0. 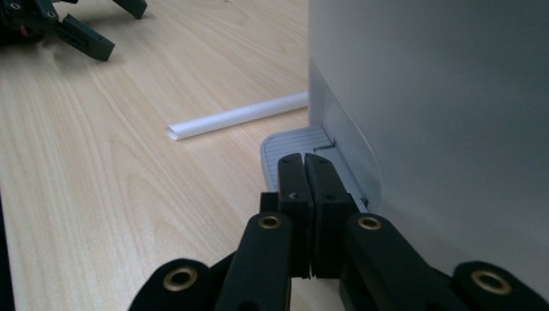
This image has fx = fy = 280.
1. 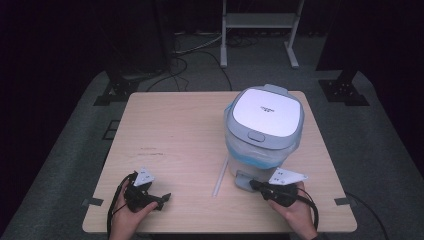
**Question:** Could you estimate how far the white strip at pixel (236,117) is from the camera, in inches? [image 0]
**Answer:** 8.0 inches or so.

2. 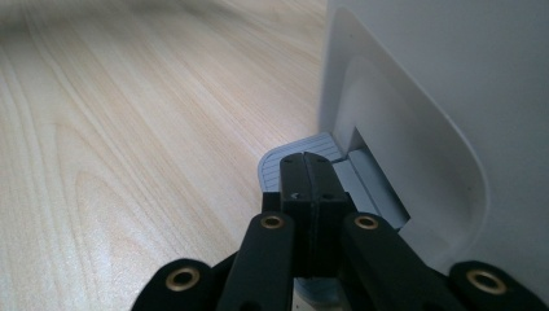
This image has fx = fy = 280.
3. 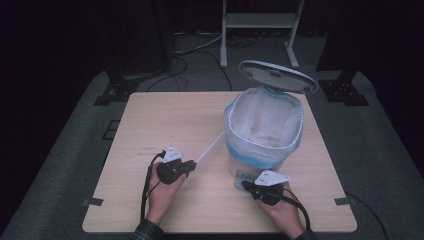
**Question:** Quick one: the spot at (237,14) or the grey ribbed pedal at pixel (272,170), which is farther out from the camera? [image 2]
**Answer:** The spot at (237,14) lies farther out.

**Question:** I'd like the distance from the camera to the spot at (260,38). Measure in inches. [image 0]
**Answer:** Depth: 11.4 inches.

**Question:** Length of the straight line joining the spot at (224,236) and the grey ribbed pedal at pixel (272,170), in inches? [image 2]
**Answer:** Around 1.3 inches.

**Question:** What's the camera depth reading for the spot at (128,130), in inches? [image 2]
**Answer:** The spot at (128,130) sits about 6.0 inches away.

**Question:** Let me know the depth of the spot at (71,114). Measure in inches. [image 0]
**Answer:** Approximately 8.8 inches.

